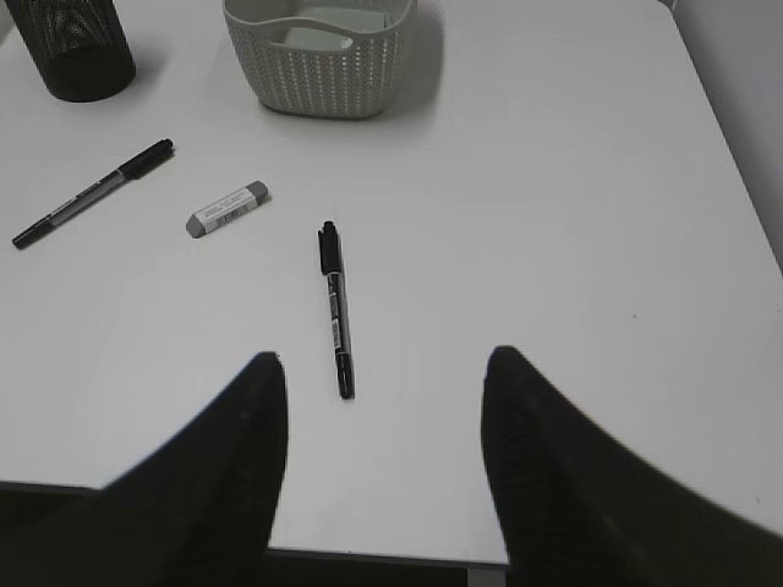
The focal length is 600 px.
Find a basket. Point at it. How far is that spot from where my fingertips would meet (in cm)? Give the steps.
Where the fingertips would meet: pixel (388, 396), depth ≈ 12.1 cm
Basket: pixel (321, 73), depth ≈ 47.8 cm
Forward = object depth - fingertip depth = 47.8 - 12.1 = 35.7 cm
Right of the fingertips ≈ -5.7 cm
Down from the fingertips ≈ -18.2 cm
Total distance = √(forward² + right² + down²) = √(35.7² + (-5.7)² + (-18.2)²) = 40.5 cm
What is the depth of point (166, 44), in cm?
58.5
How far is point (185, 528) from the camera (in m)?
0.065
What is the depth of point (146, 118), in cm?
51.8
